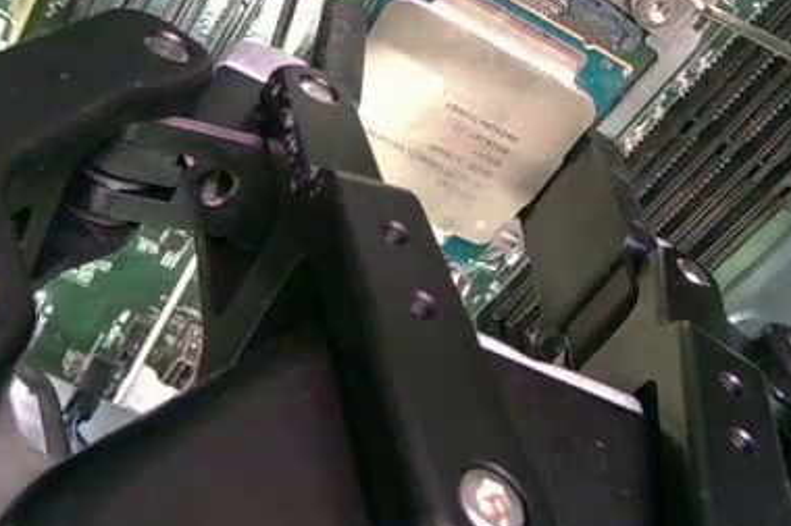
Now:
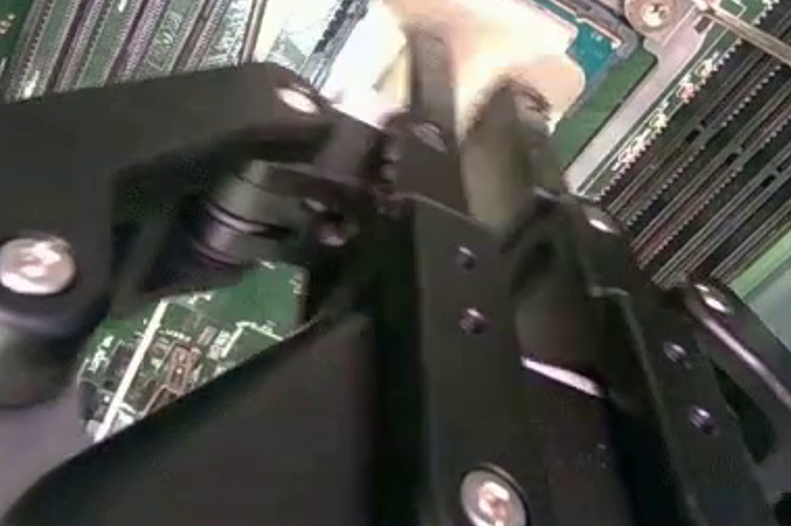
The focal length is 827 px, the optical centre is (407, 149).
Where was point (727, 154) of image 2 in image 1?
[718, 145]
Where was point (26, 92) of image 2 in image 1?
hidden
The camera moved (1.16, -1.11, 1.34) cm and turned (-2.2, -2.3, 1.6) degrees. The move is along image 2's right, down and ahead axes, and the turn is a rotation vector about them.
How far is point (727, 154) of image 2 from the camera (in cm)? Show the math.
Same point in image 1: (718, 145)
Lens distortion: small
With the camera's turn undone = (718, 145) rotated by (2.2, 2.3, -1.6) degrees = (756, 104)
Disparity in y = 104 - 154 = -50 px
Pixels from centre = 104 - 149 = -45 px
Depth = (focal length · move down - pixels from centre · move ahead) / disparity = (827 · (-1.11) - (-45) · 1.34) / (-50) = (-917.97 - (-60.3)) / (-50) = -857.67 / (-50) = 17.2 cm
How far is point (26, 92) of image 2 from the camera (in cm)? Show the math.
Same point in image 1: hidden, so can't triangulate
Estimated depth ≈ 16.9 cm
